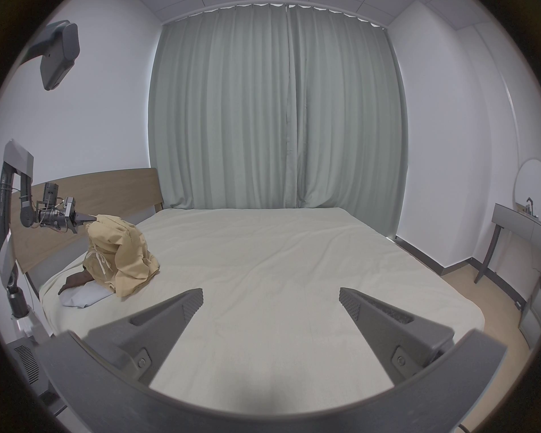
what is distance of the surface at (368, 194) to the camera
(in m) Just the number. 1.363
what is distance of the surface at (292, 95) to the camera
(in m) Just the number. 1.093
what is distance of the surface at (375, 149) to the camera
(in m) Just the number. 1.206
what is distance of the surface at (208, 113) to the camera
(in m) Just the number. 1.165
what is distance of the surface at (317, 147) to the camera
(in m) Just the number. 1.263
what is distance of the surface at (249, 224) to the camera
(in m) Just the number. 1.047
